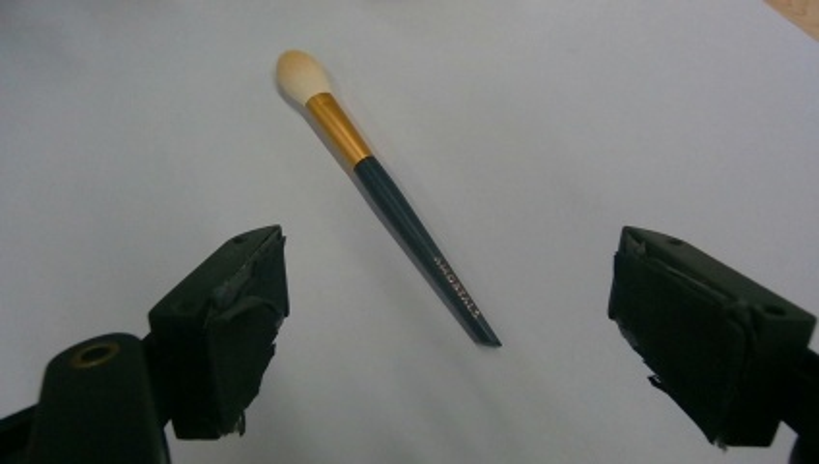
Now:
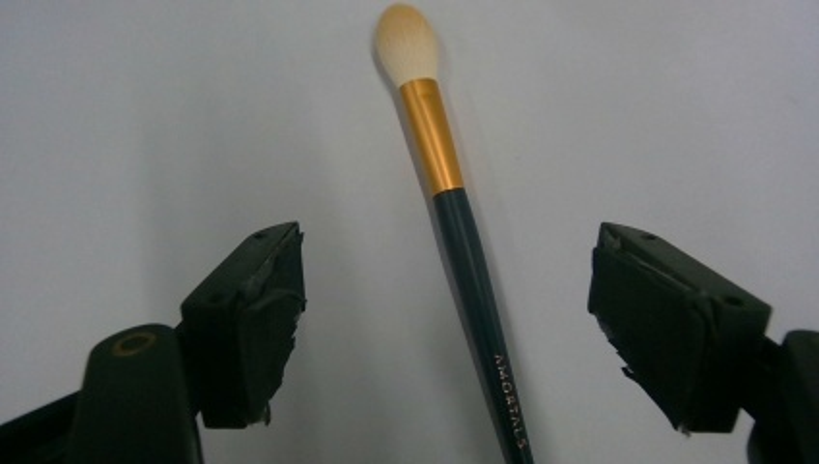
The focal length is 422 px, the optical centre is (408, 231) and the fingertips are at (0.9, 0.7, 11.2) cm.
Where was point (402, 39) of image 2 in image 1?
[298, 70]
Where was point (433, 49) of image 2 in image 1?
[323, 74]
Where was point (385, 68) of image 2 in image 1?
[290, 95]
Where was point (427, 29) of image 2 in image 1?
[315, 63]
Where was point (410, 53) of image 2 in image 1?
[306, 78]
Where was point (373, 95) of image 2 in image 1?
[288, 119]
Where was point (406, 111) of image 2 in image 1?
[316, 120]
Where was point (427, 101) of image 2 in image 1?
[329, 107]
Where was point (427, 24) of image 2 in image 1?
[314, 60]
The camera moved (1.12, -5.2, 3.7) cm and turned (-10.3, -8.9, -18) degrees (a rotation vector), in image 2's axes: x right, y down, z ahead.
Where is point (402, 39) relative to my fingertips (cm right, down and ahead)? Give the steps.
Match in image 1: (298, 70)
Lens distortion: small
Corrected for the turn = (298, 70) rotated by (10.3, 8.9, 18) degrees = (429, -38)
Parallax in y = -38 - 39 = -77 px
Pixels from centre = -38 - 231 = -269 px
Depth = (focal length * move down - pixels from centre * move ahead) / parallax = (422 * (-5.2) - (-269) * 3.7) / (-77) = (-2194.4 - (-995.3)) / (-77) = -1199.1 / (-77) = 15.6 cm
Right of the camera = (x - centre x) * depth / focal length = (402 - 408) * 15.6 / 422 = -0.2 cm
Down from the camera = (y - centre y) * depth / focal length = (39 - 231) * 15.6 / 422 = -7.1 cm
Offset = (right, down, depth) - fingertips = (-0.2, -7.1, 15.6) - (0.9, 0.7, 11.2) = (-1.1, -7.8, 4.4) cm
Would closing now pinch that exact spot? no
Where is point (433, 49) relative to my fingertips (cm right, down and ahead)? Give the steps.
Match in image 1: (323, 74)
Lens distortion: small
Corrected for the turn = (323, 74) rotated by (10.3, 8.9, 18) degrees = (453, -27)
Parallax in y = -27 - 49 = -76 px
Pixels from centre = -27 - 231 = -258 px
Depth = (focal length * move down - pixels from centre * move ahead) / parallax = (422 * (-5.2) - (-258) * 3.7) / (-76) = (-2194.4 - (-954.6)) / (-76) = -1239.8 / (-76) = 16.3 cm
Right of the camera = (x - centre x) * depth / focal length = (433 - 408) * 16.3 / 422 = 1.0 cm
Down from the camera = (y - centre y) * depth / focal length = (49 - 231) * 16.3 / 422 = -7.0 cm
Offset = (right, down, depth) - fingertips = (1.0, -7.0, 16.3) - (0.9, 0.7, 11.2) = (0.1, -7.7, 5.1) cm
Would closing now pinch that exact spot? no
